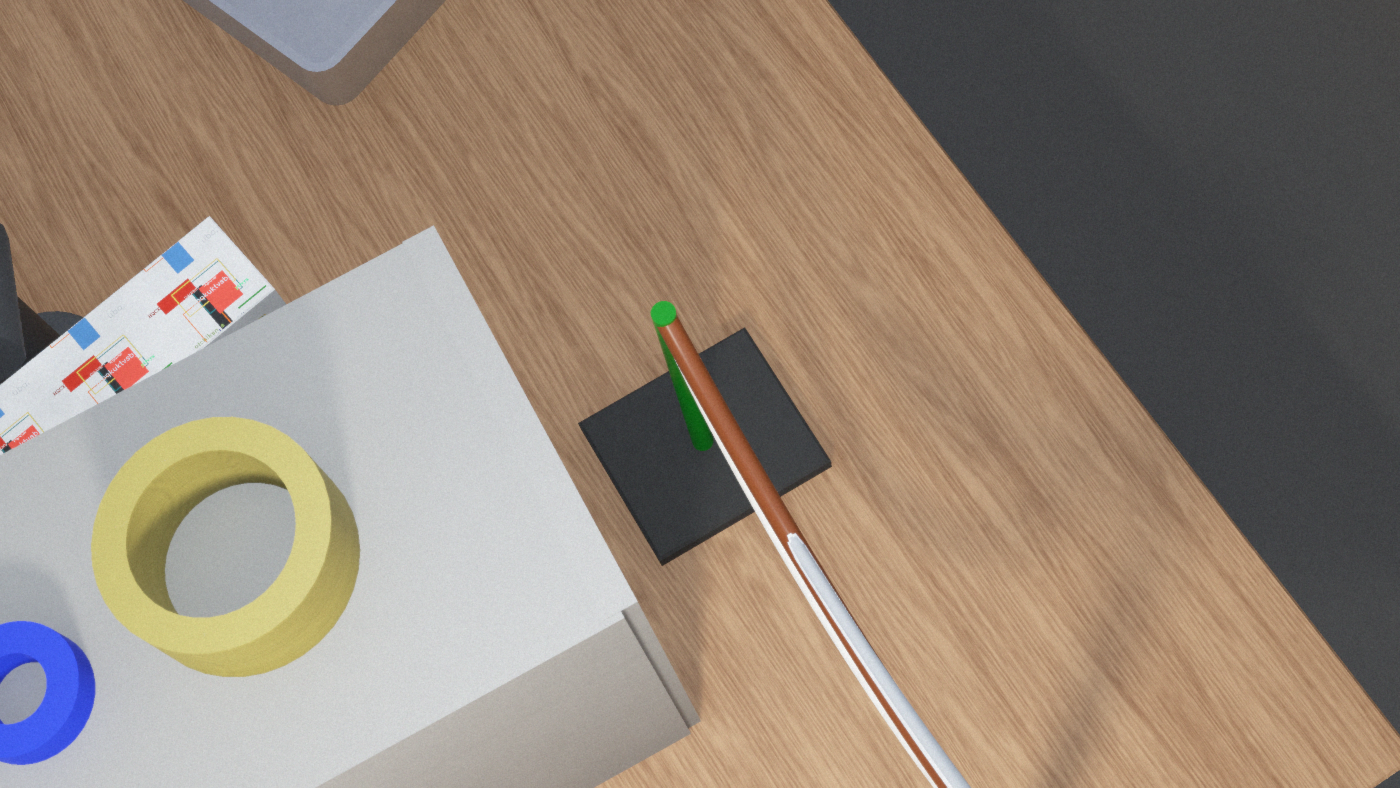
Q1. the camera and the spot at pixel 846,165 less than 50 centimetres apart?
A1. no

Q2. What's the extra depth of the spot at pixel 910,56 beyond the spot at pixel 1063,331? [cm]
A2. 65.3 centimetres

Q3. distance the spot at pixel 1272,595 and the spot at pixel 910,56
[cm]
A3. 85.3 centimetres

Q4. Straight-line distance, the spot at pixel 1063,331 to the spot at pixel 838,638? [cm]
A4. 27.8 centimetres

